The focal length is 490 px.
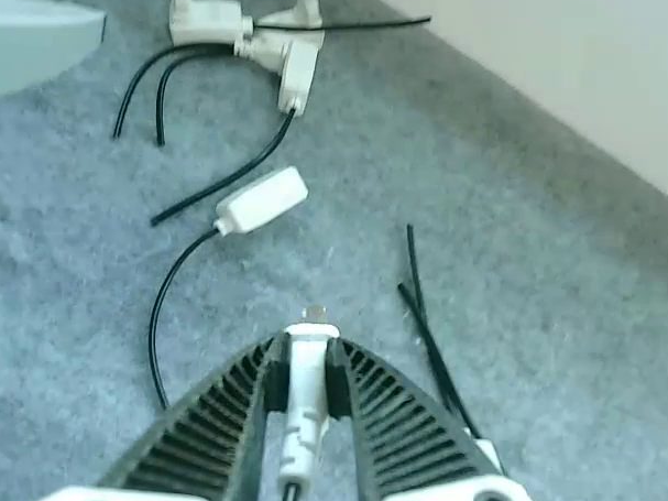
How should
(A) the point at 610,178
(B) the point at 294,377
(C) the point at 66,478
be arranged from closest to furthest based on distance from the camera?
(B) the point at 294,377
(C) the point at 66,478
(A) the point at 610,178

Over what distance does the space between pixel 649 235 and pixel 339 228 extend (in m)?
0.27

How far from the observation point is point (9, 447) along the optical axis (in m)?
0.21

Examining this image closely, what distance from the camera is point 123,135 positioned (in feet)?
1.01

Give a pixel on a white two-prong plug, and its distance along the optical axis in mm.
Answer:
[302,417], 114 mm

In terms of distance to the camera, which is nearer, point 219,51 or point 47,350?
point 47,350

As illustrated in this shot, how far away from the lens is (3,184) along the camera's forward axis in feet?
0.90

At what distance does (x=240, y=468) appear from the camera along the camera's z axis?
0.08 meters

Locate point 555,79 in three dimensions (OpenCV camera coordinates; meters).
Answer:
(0.191, -0.148, 0.426)

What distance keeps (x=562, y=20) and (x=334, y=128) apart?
20.9 centimetres

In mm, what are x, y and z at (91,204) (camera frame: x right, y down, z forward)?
(-135, -26, 281)

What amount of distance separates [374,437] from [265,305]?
0.20 m

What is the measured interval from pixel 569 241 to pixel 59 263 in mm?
340

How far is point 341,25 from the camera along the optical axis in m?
0.41

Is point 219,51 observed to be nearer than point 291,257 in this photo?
No

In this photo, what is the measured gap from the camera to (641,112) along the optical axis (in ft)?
1.33

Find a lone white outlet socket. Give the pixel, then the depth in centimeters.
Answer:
[260, 200], 28.0 centimeters

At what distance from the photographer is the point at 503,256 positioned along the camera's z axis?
34.8cm

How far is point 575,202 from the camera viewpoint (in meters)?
0.40
